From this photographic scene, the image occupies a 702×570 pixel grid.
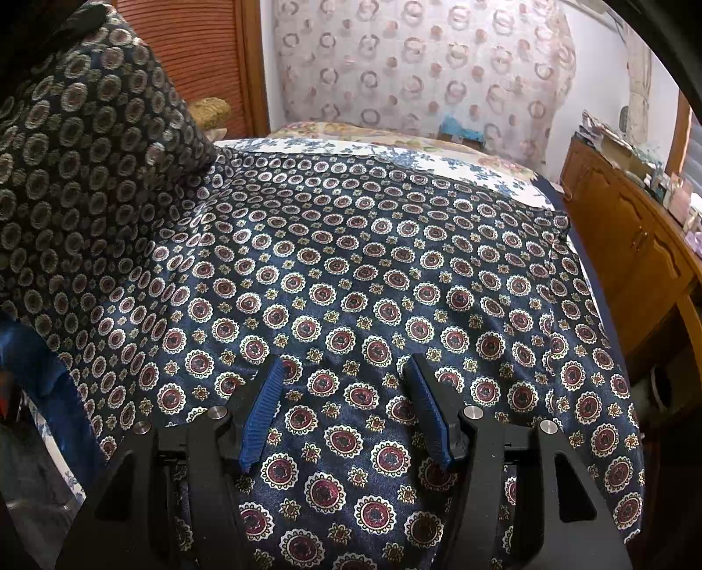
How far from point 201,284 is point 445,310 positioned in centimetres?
13.8

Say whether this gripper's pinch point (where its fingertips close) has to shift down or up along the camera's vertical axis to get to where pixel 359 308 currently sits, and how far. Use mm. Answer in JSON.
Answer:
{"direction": "up", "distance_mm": 28}

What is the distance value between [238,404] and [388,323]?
81 millimetres

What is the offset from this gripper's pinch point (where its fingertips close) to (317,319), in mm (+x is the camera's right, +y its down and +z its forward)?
(-15, -22, 5)

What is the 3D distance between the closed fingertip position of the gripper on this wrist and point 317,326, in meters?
0.02

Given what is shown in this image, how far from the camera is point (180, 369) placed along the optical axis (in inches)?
4.18

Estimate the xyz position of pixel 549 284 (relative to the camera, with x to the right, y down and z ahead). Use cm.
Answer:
(13.1, -0.4, 13.6)

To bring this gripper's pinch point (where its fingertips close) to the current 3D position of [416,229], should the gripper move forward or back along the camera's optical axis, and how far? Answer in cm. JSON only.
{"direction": "forward", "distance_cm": 5.0}

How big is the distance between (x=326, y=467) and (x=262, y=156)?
0.32 m

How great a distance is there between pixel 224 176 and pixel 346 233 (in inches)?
6.62

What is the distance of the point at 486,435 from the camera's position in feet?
0.20

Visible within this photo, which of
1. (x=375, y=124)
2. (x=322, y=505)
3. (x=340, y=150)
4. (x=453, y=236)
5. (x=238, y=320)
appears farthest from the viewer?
(x=375, y=124)

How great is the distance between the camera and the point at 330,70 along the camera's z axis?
1.53 meters

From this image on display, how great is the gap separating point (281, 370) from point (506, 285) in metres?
0.13

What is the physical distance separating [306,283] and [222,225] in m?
0.10

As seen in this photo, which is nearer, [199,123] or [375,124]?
[199,123]

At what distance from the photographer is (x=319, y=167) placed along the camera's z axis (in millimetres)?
253

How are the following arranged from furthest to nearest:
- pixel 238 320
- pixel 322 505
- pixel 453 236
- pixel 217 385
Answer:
pixel 453 236 → pixel 238 320 → pixel 217 385 → pixel 322 505

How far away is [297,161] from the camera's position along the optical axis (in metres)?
0.27

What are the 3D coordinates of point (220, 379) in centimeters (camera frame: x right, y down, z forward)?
(-5.5, 3.9, 10.6)

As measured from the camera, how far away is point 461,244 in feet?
0.55

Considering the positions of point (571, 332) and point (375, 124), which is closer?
point (571, 332)

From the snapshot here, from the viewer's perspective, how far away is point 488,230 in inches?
6.83

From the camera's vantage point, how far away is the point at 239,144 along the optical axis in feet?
1.22

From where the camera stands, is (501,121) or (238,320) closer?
(238,320)

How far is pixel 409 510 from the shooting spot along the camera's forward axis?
0.235ft

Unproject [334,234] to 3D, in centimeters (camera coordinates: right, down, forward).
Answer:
(-0.7, -3.8, 18.2)
